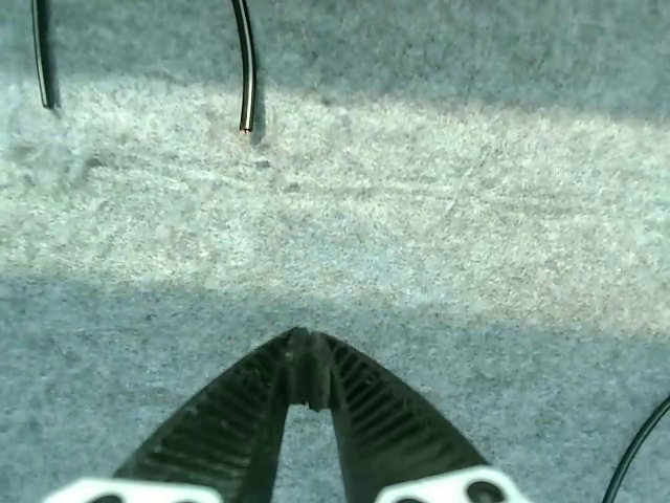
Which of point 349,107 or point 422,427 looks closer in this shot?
point 422,427

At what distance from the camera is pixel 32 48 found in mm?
183

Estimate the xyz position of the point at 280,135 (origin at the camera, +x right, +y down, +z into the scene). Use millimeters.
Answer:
(-27, -46, 187)

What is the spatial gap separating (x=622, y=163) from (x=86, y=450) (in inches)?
9.72

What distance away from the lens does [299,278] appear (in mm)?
191

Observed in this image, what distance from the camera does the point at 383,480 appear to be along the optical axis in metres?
0.081

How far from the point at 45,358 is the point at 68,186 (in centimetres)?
7.1

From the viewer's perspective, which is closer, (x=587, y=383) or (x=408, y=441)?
(x=408, y=441)

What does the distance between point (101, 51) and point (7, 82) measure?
3.9 cm

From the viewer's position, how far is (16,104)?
0.185m

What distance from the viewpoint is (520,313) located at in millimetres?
192

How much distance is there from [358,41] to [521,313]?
0.414 ft

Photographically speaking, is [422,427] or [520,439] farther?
[520,439]

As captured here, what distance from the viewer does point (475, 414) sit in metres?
0.196

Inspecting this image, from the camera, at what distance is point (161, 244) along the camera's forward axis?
0.189 meters

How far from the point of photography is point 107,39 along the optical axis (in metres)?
0.183

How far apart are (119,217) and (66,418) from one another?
0.086 metres

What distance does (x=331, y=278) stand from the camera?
19.1 cm

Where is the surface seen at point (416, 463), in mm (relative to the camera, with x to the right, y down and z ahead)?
(12, 37, 84)

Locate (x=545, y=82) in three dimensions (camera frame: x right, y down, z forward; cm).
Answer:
(7.7, -6.6, 18.5)

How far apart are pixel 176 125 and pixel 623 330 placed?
19.8cm
